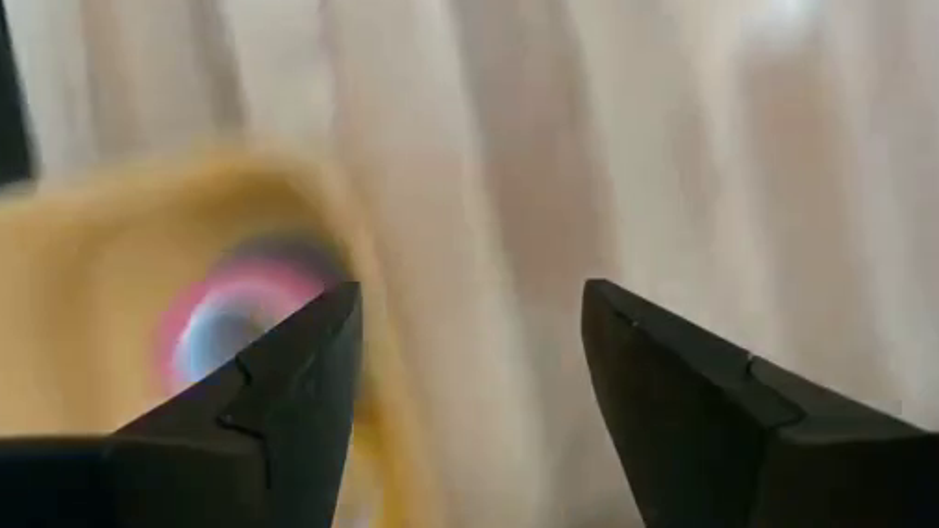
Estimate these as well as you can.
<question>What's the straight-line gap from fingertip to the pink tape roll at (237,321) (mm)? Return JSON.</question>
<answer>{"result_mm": 109}</answer>
